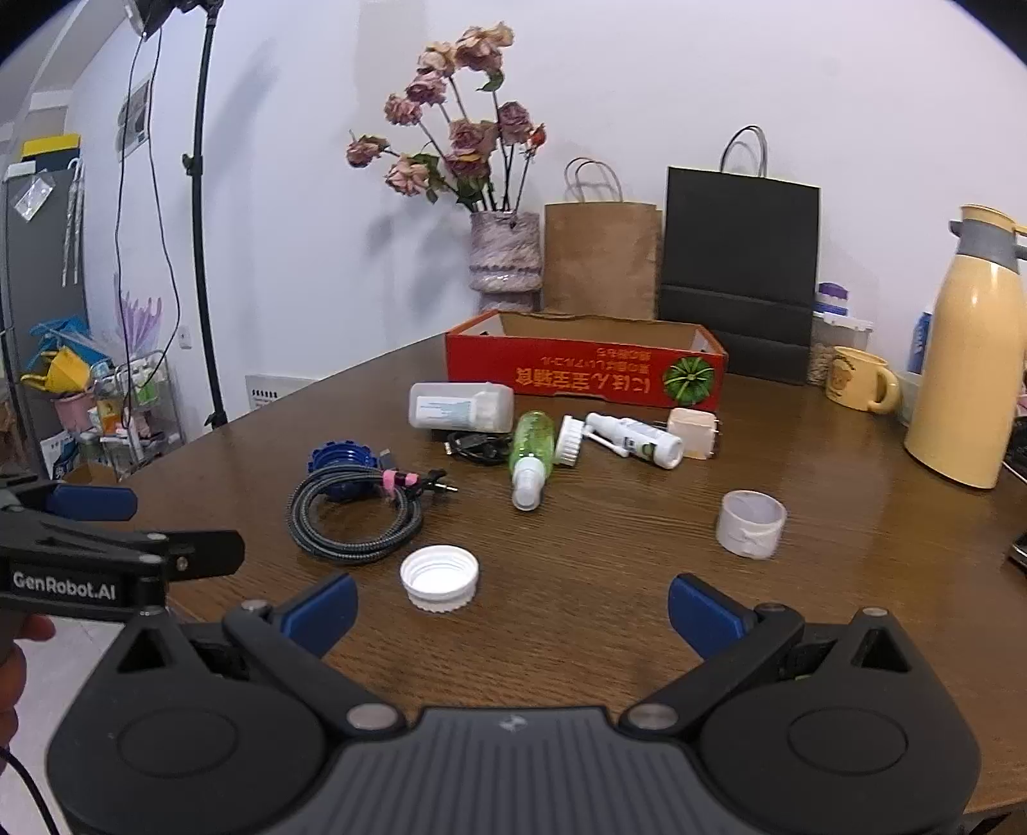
> In the camera view, which way is the light stand at (x=198, y=226) from the white nozzle bottle at (x=633, y=439): left or right?
1) left 2) right
1) left
> With the beige plug as reference, pick right or left: where is the yellow mug in the image?
1) right 2) left
1) right
> In the image, to move the yellow mug to the white tape roll, is the direction down or up?
1) up 2) down
2) down
> To get the blue lid over to the white nozzle bottle at (x=633, y=439), would it have to go right or left in the image?
1) right 2) left
1) right
